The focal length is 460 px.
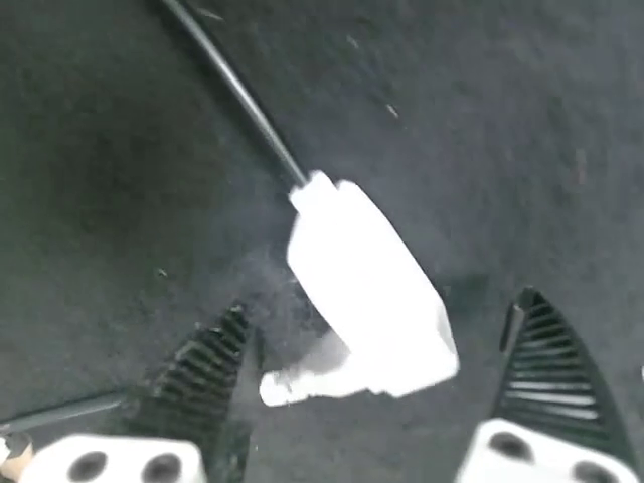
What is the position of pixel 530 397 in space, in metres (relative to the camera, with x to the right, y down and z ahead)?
(0.041, 0.032, 0.089)

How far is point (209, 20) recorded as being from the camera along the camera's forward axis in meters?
0.101

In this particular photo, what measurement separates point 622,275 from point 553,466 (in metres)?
0.077

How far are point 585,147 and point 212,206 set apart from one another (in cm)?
9.4

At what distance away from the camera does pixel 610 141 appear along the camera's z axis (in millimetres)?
108

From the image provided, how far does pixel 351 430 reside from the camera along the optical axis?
169 millimetres

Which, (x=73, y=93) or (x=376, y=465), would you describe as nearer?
(x=73, y=93)

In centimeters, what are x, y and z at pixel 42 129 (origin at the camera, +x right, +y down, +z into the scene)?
(-7.0, -2.7, 11.8)

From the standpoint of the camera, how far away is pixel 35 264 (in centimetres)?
14.0

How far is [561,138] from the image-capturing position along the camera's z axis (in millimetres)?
108

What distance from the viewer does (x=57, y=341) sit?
0.512 feet

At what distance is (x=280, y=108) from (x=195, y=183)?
31mm

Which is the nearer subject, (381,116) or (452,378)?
(381,116)

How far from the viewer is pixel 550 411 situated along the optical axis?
85 millimetres

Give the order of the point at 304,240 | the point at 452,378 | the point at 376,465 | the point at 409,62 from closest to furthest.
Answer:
1. the point at 409,62
2. the point at 304,240
3. the point at 452,378
4. the point at 376,465

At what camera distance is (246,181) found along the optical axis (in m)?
0.120

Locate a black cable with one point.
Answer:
(248, 101)

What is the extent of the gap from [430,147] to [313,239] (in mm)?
38
